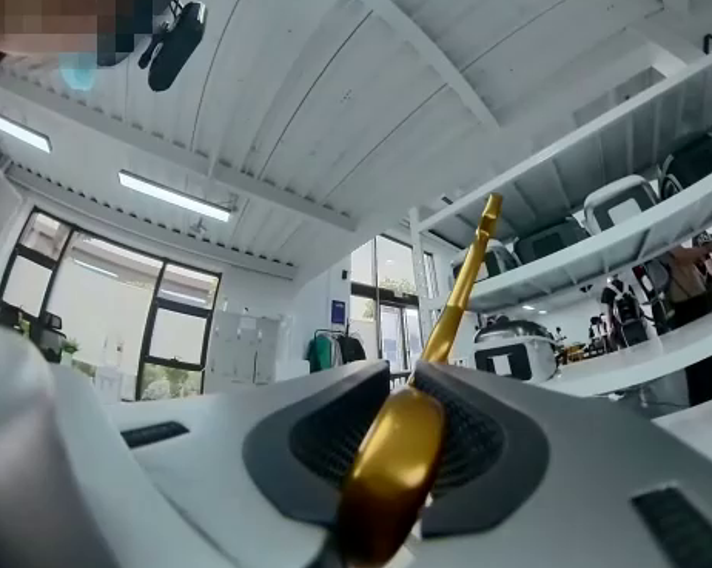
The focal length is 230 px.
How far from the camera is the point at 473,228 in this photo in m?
1.136

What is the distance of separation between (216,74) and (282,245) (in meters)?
2.313

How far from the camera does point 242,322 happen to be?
3011 mm

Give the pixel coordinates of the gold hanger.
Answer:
(396, 464)

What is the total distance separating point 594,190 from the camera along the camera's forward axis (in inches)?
29.26

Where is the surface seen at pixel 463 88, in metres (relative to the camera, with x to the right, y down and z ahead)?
(0.628, -1.212, 1.027)

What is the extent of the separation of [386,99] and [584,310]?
6.185 metres

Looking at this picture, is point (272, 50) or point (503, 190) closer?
point (503, 190)

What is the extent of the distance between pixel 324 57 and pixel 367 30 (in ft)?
1.042

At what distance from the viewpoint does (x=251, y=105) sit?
135.5 centimetres

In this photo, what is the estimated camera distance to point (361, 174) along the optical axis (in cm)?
199.6

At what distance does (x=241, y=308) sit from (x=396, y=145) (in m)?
2.713

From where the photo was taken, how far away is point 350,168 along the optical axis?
1.929 metres

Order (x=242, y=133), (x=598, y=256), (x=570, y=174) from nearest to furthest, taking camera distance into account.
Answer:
(x=598, y=256) < (x=570, y=174) < (x=242, y=133)

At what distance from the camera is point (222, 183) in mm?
1877

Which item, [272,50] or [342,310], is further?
[342,310]

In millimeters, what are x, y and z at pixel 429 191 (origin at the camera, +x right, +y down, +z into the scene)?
(628, -804, 1850)

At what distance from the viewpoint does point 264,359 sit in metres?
3.012
